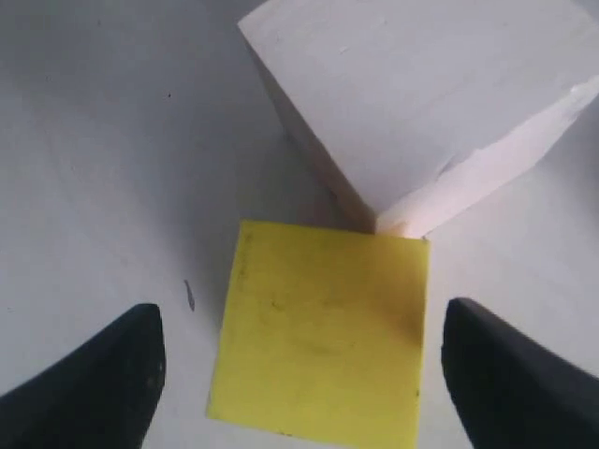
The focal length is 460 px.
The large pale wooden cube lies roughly 71 millimetres from the fingertips.
